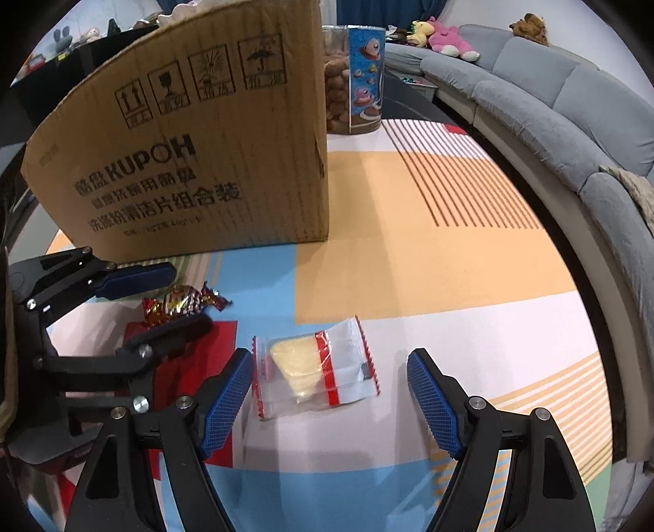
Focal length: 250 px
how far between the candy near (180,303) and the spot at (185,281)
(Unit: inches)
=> 1.4 inches
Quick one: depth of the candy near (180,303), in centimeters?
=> 13.4 centimeters
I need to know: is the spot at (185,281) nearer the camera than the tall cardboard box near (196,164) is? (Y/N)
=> N
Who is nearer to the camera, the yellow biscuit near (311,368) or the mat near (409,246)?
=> The yellow biscuit
